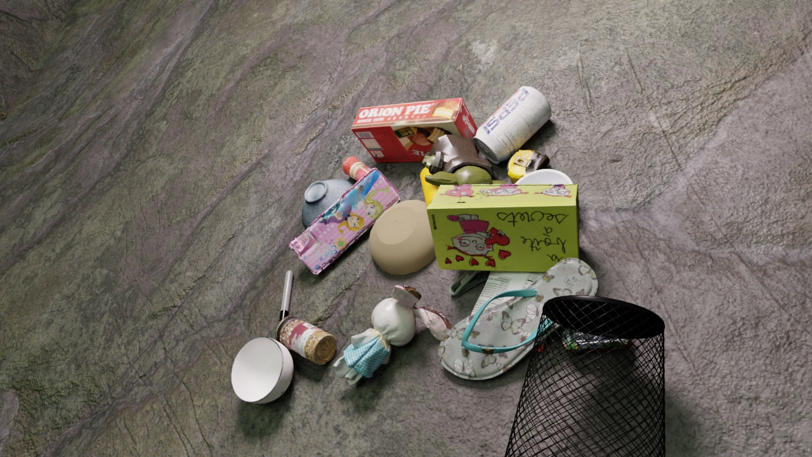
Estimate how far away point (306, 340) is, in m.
1.003
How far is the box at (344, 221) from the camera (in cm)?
112.5
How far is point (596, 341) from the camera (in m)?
0.790
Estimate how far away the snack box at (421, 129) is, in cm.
114.4
